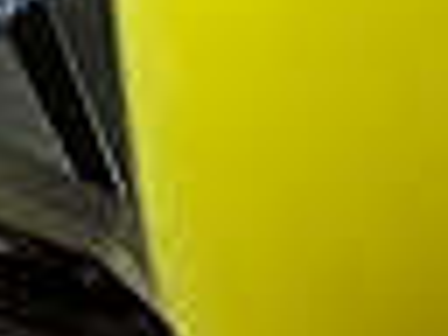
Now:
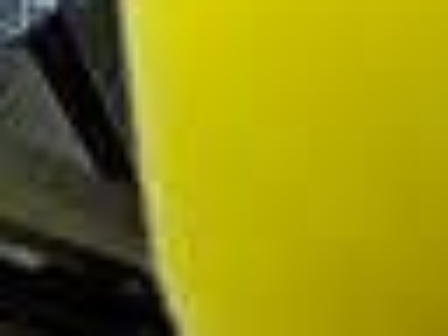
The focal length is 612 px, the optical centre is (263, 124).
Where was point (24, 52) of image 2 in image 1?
[4, 40]
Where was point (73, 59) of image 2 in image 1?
[50, 49]
